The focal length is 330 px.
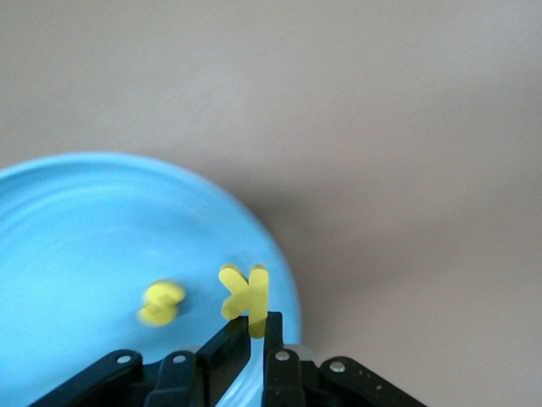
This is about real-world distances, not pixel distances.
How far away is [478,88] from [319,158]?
4.60 inches

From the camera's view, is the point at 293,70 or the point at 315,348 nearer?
the point at 293,70

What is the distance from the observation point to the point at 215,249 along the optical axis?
0.184 meters

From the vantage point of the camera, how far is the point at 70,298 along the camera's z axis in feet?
0.571

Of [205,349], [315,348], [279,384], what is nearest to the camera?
[279,384]

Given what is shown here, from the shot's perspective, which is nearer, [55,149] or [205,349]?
[205,349]

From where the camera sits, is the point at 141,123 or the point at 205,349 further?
the point at 141,123

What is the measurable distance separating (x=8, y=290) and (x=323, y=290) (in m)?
0.173

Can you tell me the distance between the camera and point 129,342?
18.4 centimetres

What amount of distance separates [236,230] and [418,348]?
160 mm

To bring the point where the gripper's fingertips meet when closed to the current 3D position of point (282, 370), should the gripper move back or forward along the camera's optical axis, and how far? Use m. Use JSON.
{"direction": "back", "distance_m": 0.057}

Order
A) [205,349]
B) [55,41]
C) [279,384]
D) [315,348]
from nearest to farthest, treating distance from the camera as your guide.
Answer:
[279,384] → [205,349] → [55,41] → [315,348]

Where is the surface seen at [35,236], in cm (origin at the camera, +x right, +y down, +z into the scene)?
(-12.1, 1.5, 16.4)

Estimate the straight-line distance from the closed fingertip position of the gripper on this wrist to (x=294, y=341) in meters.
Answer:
0.037

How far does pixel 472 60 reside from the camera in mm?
207

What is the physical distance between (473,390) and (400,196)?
0.164 meters

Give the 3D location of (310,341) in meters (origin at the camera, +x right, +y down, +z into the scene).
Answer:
(0.024, 0.087, 0.213)

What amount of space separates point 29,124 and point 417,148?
220mm

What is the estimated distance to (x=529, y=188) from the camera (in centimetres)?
23.0

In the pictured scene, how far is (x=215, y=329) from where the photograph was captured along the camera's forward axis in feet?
0.630

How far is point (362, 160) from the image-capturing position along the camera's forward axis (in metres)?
0.202

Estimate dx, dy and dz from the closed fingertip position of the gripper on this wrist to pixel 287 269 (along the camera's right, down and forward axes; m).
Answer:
(0.019, -0.024, 0.039)

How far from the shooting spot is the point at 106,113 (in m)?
0.170

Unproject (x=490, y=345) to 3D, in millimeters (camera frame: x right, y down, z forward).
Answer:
(162, 103, 243)

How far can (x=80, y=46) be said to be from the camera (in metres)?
0.164

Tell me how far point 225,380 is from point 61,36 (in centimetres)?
17.8

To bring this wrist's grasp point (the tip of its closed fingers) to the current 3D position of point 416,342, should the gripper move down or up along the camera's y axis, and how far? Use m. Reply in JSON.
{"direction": "down", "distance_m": 0.032}
